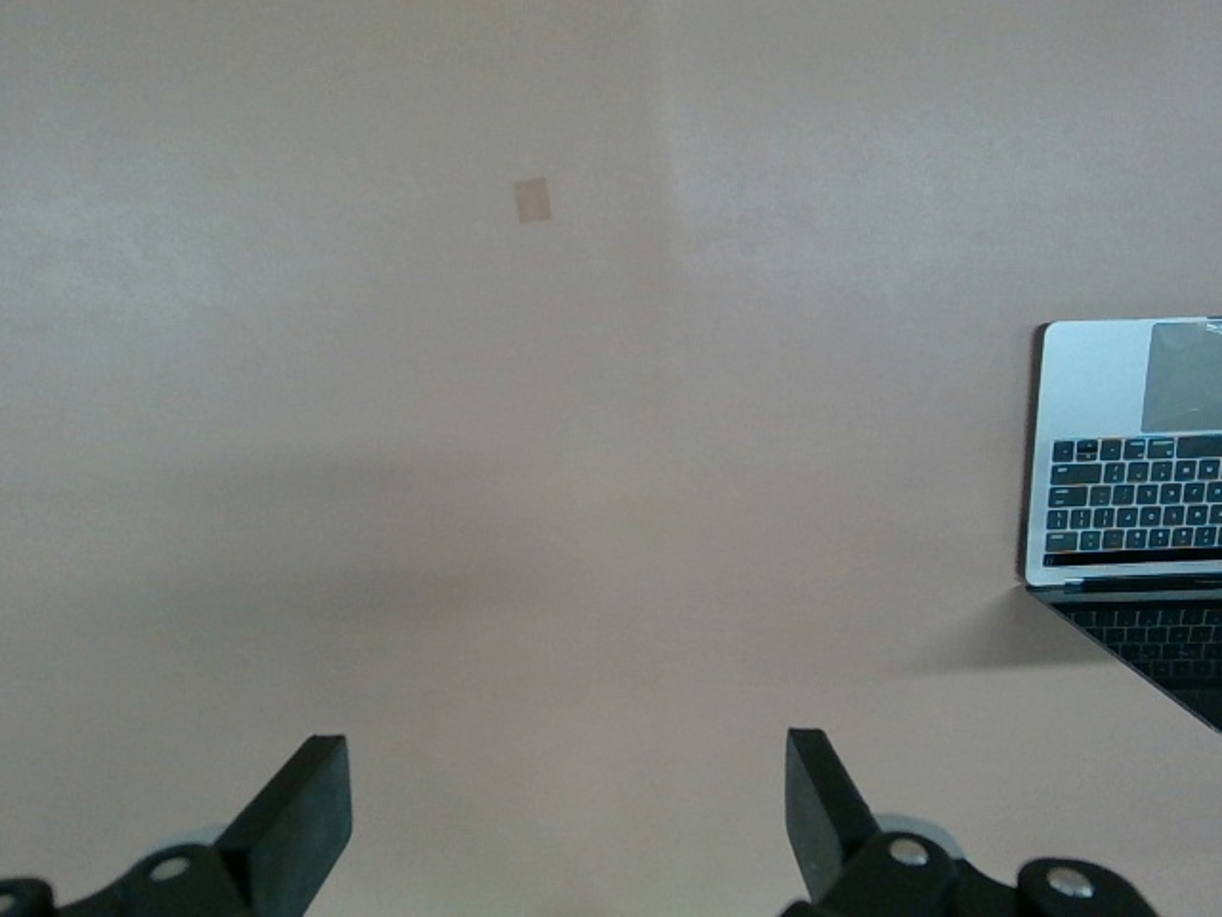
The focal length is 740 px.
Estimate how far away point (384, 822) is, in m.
0.628
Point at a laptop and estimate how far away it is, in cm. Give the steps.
Position in the image: (1121, 545)
Edge pixels: (1121, 319), (1121, 660)
Apparent size = 660 - 319 = 341 px
Physical size ≈ 25.3 cm
Distance from the camera = focal length * physical size / apparent size = 740 * 25.3 / 341 = 54.9 cm
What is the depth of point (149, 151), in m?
0.524
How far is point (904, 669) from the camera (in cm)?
61.1
